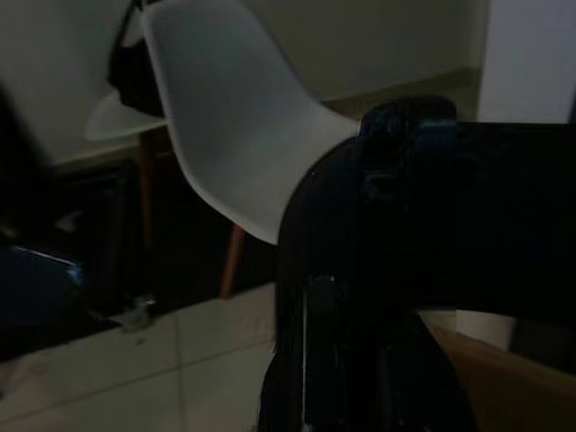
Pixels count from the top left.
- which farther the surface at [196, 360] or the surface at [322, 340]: surface at [196, 360]
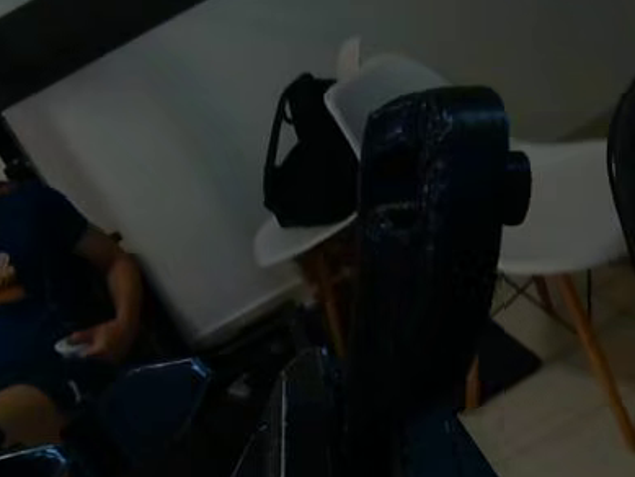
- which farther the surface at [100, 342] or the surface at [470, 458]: surface at [100, 342]
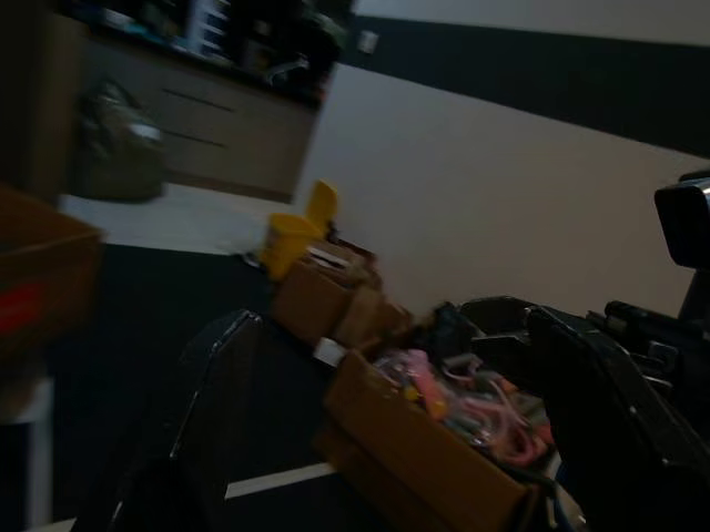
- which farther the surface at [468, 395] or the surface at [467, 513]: surface at [468, 395]
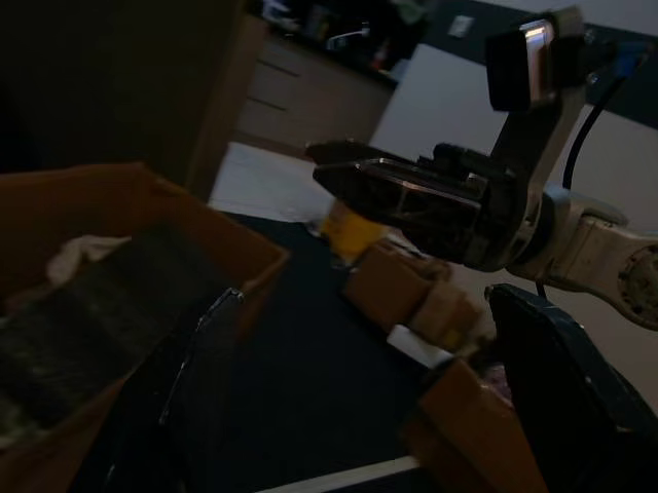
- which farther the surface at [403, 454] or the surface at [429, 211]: surface at [403, 454]
